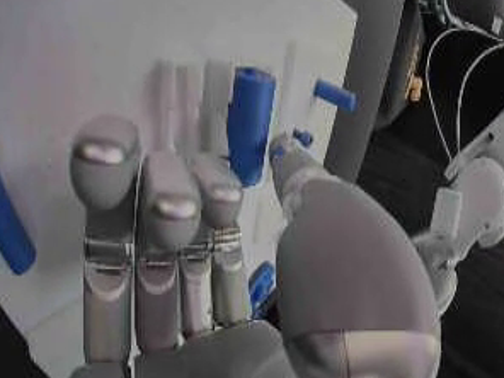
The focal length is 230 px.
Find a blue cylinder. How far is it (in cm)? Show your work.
Location: (247, 116)
Edge pixels: (226, 123), (268, 130)
Size in pixels = sqrt((268 - 226)**2 + (130 - 123)**2) = 43 px
Real size ~ 2.6 cm
Distance from the camera = focal length * real size / size in pixels = 230 * 2.6 / 43 = 13.9 cm
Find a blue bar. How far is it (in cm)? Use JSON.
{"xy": [332, 94], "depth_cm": 20.4}
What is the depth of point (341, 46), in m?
0.244
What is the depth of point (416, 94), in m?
1.696
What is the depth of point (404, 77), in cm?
119.8
